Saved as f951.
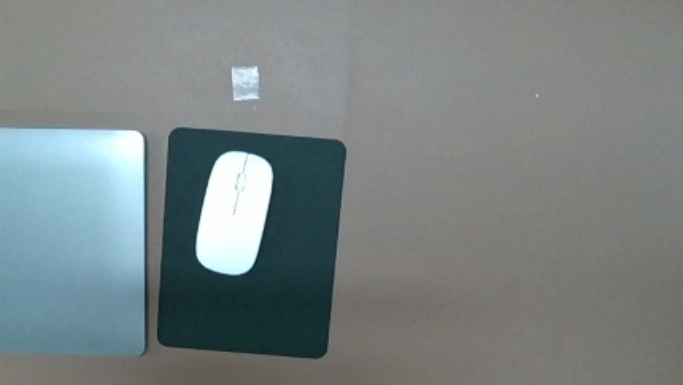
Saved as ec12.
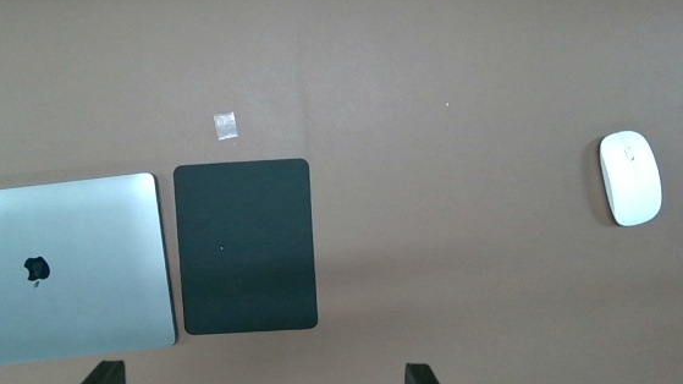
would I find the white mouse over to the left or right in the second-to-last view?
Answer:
Left
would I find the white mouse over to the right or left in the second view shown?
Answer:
Right
